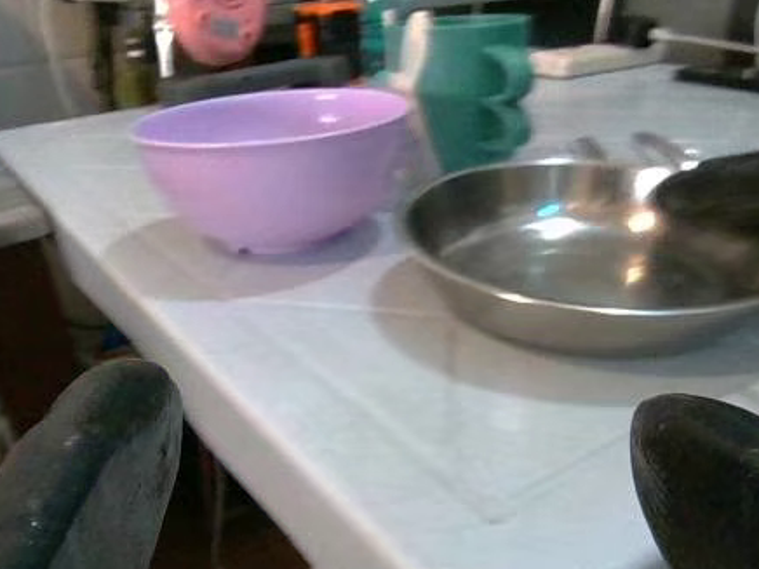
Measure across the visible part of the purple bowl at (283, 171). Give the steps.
Physical size ~ 11.9 cm
Endpoints: (153, 183), (397, 161)
Size in pixels = sqrt((397 - 153)**2 + (183 - 161)**2) = 245 px
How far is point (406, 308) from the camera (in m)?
0.30
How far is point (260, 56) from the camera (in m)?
0.83
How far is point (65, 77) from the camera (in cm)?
107.8
